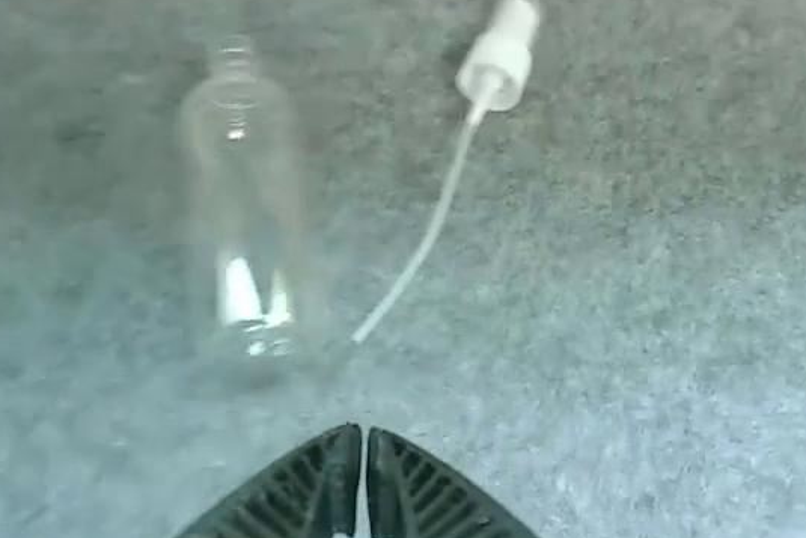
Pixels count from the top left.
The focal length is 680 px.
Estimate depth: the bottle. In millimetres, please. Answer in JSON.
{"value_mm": 241}

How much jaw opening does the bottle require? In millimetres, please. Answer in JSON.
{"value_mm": 40}

